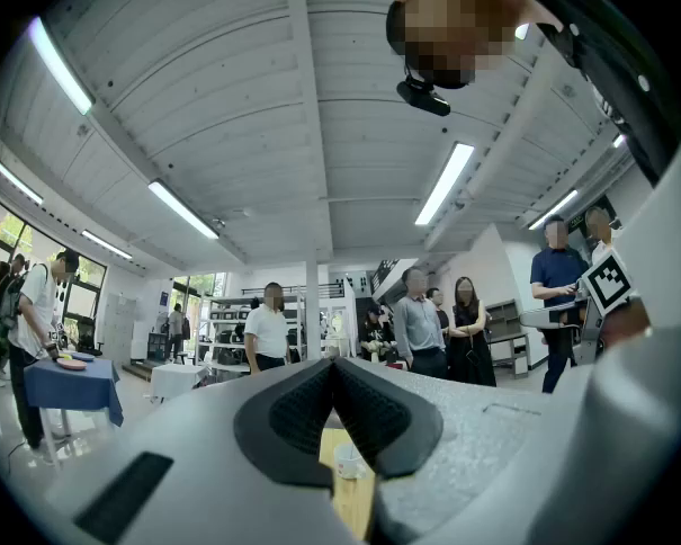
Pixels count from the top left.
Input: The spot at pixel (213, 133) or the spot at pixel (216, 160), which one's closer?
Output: The spot at pixel (213, 133)
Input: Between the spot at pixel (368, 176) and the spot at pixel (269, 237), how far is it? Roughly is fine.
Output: 2.0 meters
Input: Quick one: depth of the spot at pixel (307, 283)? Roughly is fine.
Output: 3.3 meters
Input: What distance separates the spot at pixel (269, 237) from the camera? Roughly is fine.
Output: 3.0 meters
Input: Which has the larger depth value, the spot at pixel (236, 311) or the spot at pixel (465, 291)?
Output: The spot at pixel (236, 311)
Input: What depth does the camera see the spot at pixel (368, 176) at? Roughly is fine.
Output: 1.9 meters
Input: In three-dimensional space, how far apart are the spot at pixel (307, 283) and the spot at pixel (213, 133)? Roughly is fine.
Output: 2.8 meters
